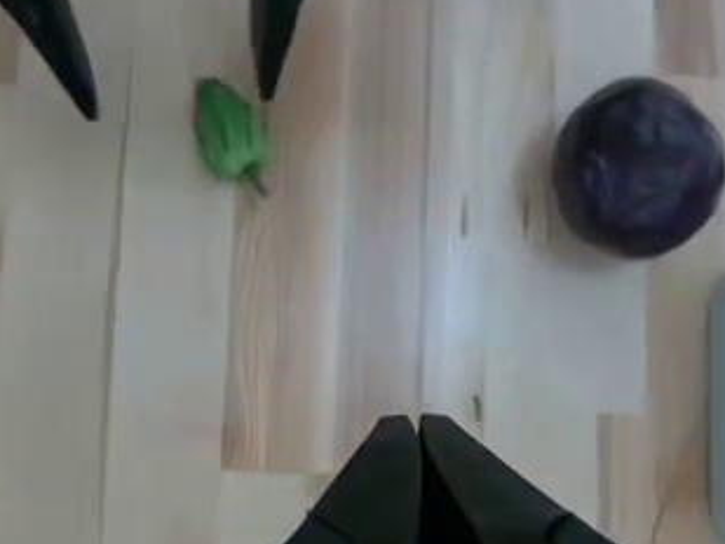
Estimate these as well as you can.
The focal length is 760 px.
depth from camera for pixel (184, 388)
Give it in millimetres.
293mm
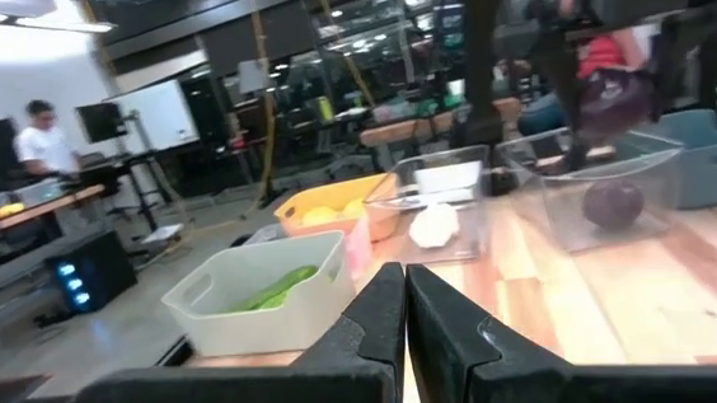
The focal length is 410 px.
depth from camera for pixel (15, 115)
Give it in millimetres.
3959mm
